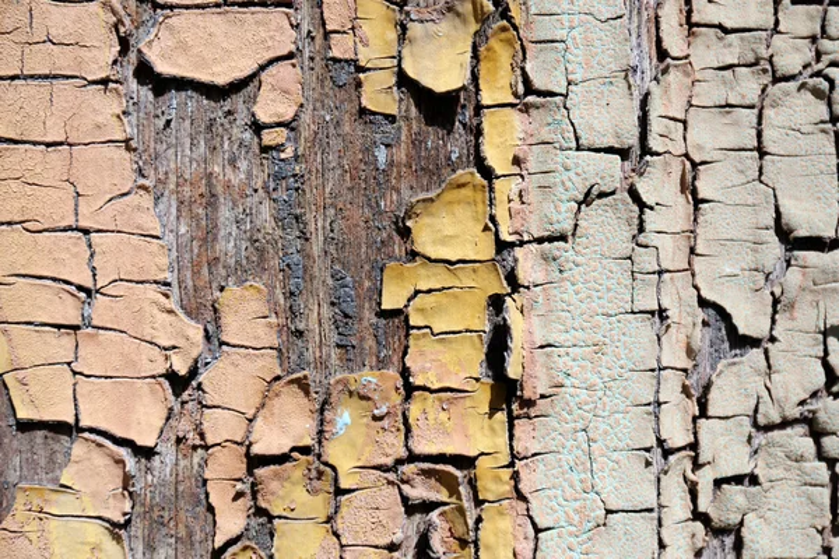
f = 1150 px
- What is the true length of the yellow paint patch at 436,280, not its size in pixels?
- 2 cm.
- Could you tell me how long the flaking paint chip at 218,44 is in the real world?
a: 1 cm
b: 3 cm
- b
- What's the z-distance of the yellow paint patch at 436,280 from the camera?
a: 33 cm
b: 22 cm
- b
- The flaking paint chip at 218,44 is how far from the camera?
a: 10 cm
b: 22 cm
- b
